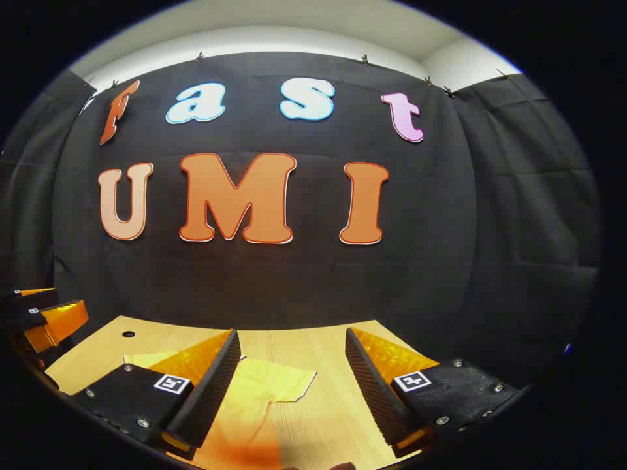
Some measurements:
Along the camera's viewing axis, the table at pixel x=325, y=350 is 54cm out.
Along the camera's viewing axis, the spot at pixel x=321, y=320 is 70cm out.
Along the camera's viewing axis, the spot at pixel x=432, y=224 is 76cm out.
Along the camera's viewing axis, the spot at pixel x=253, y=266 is 61cm out.
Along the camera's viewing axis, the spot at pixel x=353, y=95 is 64cm out.
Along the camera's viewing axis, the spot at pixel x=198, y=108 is 51cm out.
